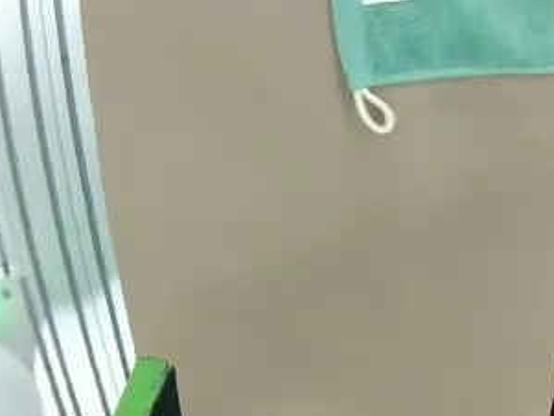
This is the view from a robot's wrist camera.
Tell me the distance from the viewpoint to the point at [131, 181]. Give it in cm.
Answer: 42.3
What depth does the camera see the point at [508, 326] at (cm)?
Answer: 48.3
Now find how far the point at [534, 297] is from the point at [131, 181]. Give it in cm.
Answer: 30.6
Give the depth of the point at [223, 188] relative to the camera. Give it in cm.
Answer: 43.0
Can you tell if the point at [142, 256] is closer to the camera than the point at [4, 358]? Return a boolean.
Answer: True
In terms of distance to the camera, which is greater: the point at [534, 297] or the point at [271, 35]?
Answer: point at [534, 297]
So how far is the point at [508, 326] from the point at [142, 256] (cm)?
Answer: 27.6
